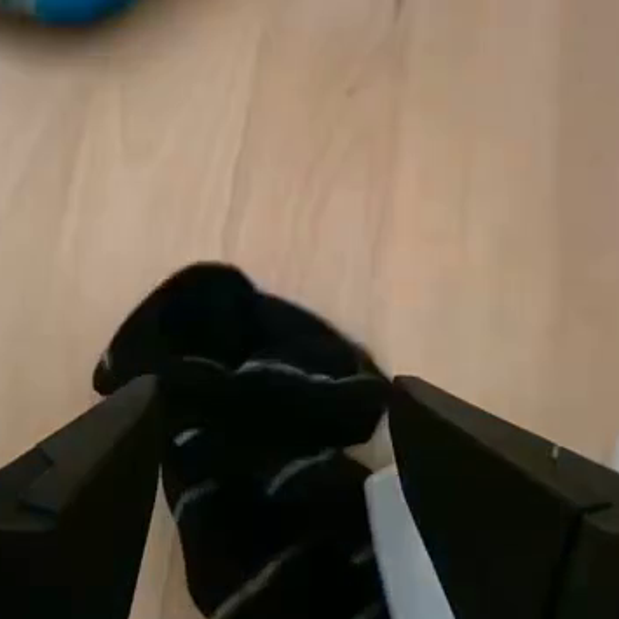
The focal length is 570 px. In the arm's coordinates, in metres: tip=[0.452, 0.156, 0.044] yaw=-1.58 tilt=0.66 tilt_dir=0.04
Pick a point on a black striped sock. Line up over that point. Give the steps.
Black striped sock: pixel (251, 419)
Going straight down, the gripper lands at: (275, 429)
Gap right in the image: about -0.005 m
Gap up in the image: about 0.002 m
Image right, in the arm's axes = (cos(yaw), sin(yaw)) = (cos(-1.58), sin(-1.58)) = (-0.009, -1.000)
Image up, in the arm's axes = (-sin(yaw), cos(yaw)) = (1.000, -0.009)
Move = gap right * image right + gap up * image up = -0.005 * (-0.009, -1.000) + 0.002 * (1.000, -0.009) = (0.002, 0.005) m
Goal = tip + move = (0.452, 0.156) + (0.002, 0.005) = (0.454, 0.161) m
Distance to move = sqrt(0.002^2 + 0.005^2) = 0.005 m
Lined up to begin with (within 0.02 m)? 0.005 < 0.02, so yes
